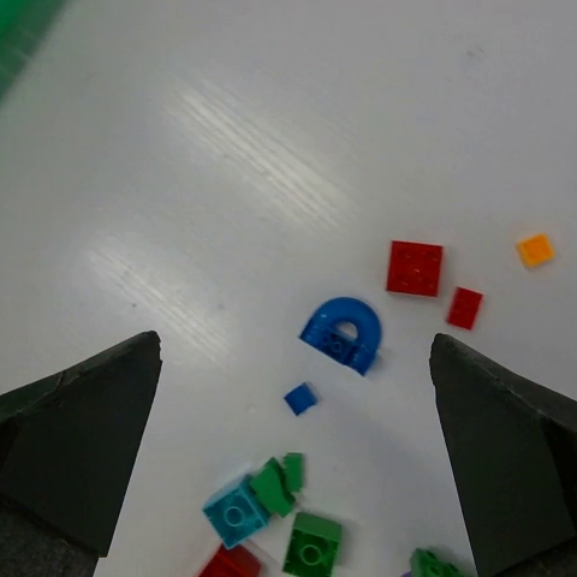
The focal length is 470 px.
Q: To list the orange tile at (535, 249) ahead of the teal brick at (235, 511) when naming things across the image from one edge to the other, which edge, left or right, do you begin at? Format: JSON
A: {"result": "right"}
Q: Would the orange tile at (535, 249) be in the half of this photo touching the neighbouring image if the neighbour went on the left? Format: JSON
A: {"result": "no"}
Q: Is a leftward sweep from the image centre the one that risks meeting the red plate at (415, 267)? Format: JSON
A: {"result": "no"}
